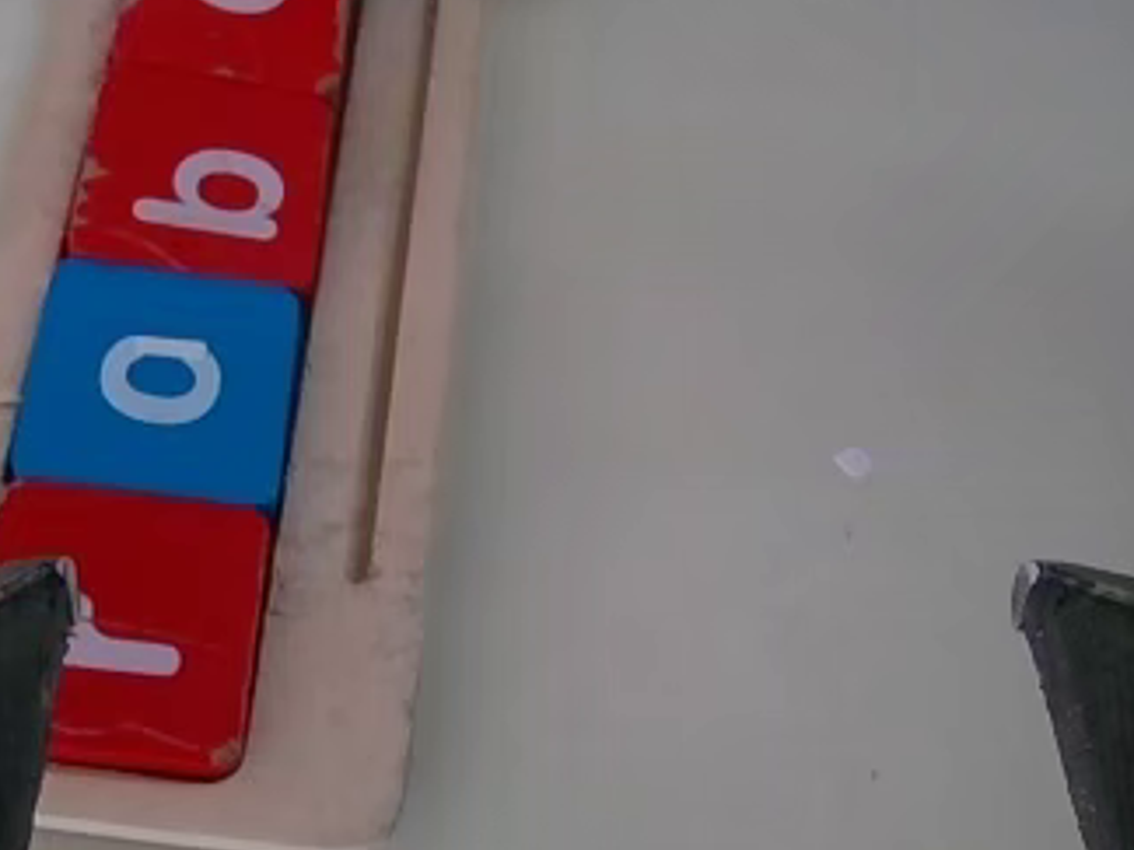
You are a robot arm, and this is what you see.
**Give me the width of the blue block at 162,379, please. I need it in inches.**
1.2 inches

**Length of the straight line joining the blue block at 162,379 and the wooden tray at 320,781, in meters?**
0.049 meters

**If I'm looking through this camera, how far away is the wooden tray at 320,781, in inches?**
5.7 inches

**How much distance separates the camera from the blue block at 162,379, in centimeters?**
15.8 centimeters

